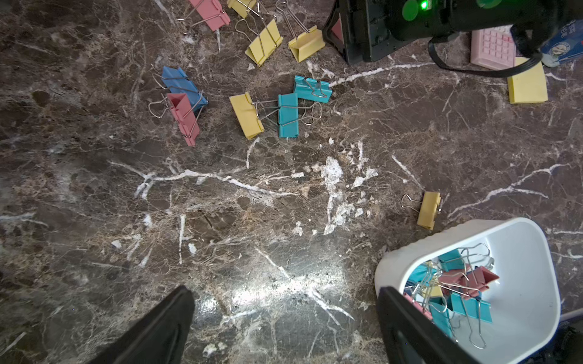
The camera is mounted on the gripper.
To hold on to the white storage box at 523,296 for as long as possible while panning, which way should the camera go, right or left?
right
If the pink clip at 181,109 were pushed directly toward the centre of the photo, which way would it move in the image, right or left?
right
In the camera's image, would moving the pink clip at 181,109 straight to the left head it toward the blue binder clip at 312,90?
no
